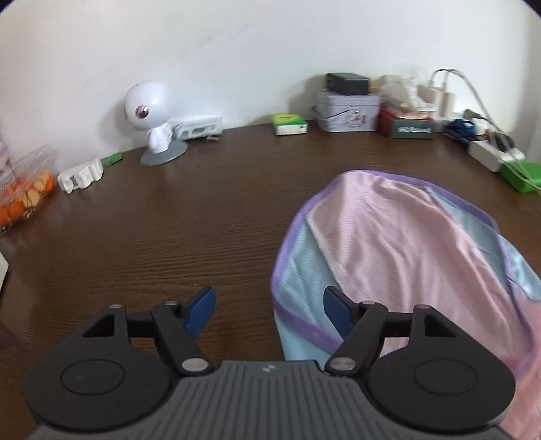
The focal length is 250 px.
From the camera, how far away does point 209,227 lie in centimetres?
24.7

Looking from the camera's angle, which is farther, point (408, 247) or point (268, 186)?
point (268, 186)

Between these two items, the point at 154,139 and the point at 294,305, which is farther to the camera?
the point at 154,139

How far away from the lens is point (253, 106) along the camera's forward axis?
432 mm

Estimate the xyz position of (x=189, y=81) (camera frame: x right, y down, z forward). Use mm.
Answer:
(-146, -266, 384)

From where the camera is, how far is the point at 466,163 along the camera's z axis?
31.4 cm

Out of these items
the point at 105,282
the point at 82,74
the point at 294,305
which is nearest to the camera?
the point at 294,305

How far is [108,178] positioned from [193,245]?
260mm

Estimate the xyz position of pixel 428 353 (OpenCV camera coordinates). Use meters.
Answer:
(0.044, 0.035, 0.054)

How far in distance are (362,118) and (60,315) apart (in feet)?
1.638

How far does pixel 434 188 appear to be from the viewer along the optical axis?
258mm

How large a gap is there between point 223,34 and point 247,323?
43.6 centimetres

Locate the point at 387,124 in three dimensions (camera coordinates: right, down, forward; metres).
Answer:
(0.199, -0.178, 0.372)

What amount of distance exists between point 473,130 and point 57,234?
712 mm

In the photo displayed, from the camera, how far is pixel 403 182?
10.75 inches

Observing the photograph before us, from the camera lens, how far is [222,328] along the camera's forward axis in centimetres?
16.9

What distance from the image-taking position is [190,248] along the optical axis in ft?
0.747

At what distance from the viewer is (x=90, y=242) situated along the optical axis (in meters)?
0.246

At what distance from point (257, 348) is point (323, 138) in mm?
328

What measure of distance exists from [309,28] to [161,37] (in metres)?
0.260

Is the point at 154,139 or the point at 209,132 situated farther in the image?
the point at 209,132

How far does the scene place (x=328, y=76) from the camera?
1.245 feet

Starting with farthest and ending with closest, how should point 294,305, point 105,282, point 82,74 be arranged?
1. point 82,74
2. point 105,282
3. point 294,305
